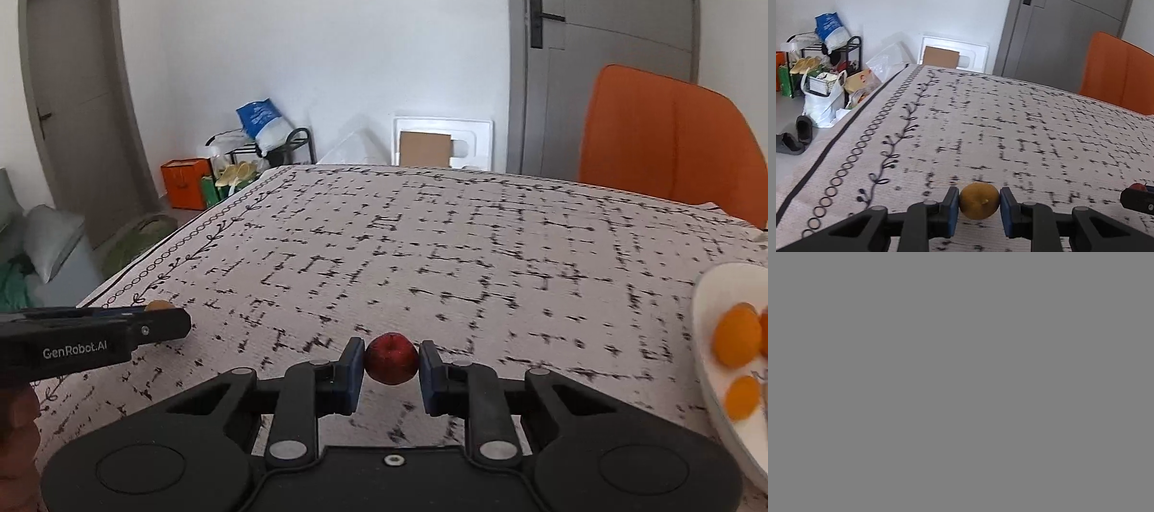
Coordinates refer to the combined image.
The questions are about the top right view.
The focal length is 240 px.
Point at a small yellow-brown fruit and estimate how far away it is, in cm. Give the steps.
Position in the image: (979, 200)
Edge pixels: (979, 182), (979, 220)
Size in the image = 220 − 182 = 38 px
True size ≈ 2.3 cm
Distance = focal length × true size / size in the image = 240 × 2.3 / 38 = 14.5 cm
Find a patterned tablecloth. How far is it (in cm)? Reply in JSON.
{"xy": [1015, 128], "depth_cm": 30.2}
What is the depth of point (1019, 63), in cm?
163.6
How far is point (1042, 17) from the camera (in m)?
1.453
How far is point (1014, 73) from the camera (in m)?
1.677
